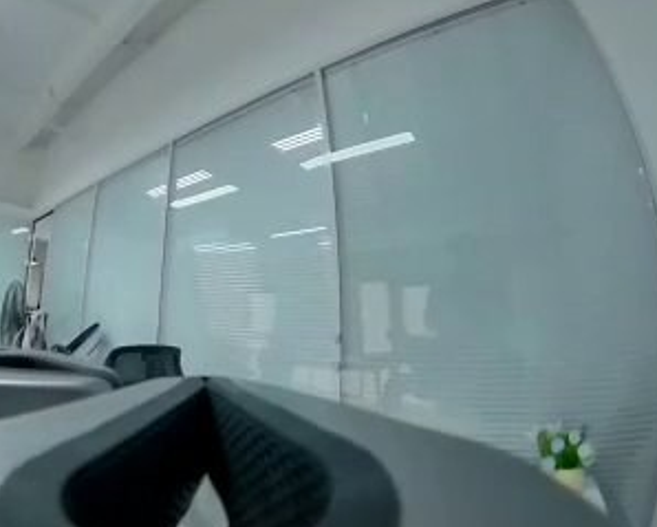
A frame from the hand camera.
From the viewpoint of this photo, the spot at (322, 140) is 145 centimetres away.
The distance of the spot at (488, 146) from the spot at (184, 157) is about 167 centimetres.
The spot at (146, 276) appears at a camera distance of 190 centimetres.
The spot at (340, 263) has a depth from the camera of 137 centimetres.
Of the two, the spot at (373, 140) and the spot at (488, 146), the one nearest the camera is the spot at (488, 146).
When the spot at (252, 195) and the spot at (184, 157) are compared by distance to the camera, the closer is the spot at (252, 195).
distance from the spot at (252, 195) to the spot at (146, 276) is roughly 94 centimetres
